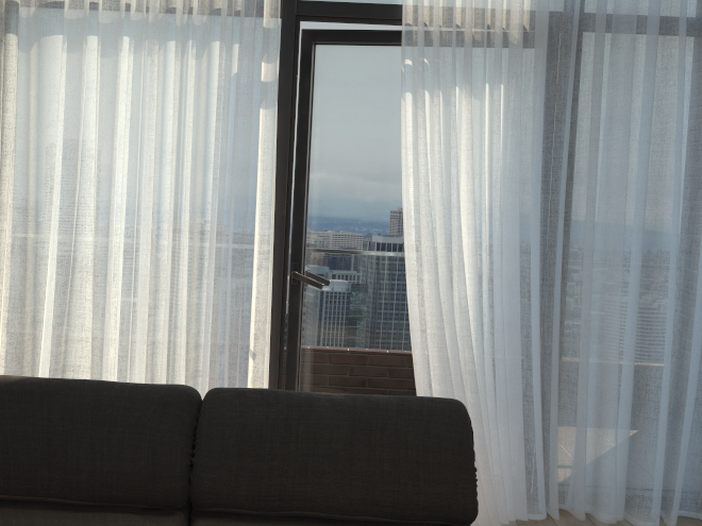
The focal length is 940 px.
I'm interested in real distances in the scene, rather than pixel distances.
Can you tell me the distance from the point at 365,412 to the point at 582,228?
1.84 m

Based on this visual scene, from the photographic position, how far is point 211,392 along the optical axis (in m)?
2.27

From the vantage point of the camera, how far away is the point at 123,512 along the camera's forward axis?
2.11 metres

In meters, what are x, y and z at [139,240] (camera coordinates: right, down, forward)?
(-0.84, -0.09, 3.71)

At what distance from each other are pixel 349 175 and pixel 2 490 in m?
2.40

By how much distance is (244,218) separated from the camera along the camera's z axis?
12.2ft

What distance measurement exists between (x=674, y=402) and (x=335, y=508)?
2.24 m

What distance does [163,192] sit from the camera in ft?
12.5

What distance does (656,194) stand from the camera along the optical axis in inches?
149

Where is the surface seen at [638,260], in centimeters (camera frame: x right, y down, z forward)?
(113, -1, 379)

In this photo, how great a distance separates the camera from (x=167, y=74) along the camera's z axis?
3.77 m

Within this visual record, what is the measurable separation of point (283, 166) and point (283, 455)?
1.98 metres

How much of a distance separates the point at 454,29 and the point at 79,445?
2.26 meters

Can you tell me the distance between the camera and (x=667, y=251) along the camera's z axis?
375 cm

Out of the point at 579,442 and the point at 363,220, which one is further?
the point at 363,220

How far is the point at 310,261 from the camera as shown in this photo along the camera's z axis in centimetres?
421

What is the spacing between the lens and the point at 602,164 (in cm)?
382

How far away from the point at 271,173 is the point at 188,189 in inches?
13.1

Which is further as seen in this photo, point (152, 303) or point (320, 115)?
point (320, 115)

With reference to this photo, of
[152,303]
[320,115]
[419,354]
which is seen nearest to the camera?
[419,354]

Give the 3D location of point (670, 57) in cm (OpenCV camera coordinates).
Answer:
(124, -80, 375)

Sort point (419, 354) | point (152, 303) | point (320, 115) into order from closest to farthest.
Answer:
point (419, 354)
point (152, 303)
point (320, 115)

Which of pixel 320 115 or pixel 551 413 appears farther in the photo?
pixel 320 115
